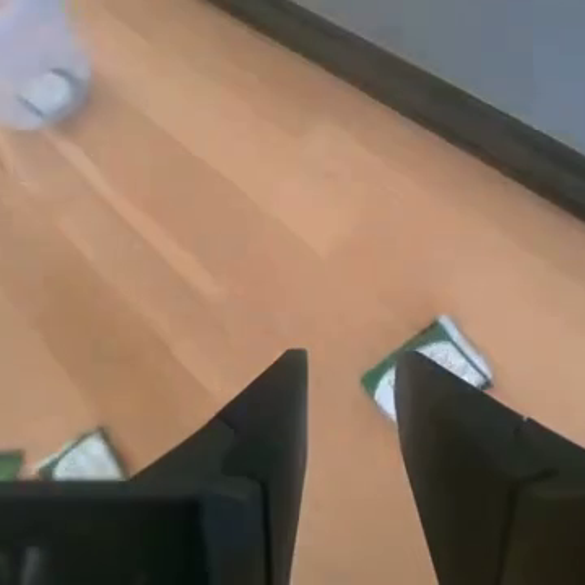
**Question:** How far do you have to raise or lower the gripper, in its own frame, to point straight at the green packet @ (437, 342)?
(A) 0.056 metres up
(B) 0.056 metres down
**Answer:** B

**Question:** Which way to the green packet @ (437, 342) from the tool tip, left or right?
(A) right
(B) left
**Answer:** A

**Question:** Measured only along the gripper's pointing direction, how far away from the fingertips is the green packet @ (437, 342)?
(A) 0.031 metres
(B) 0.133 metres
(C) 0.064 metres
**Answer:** B

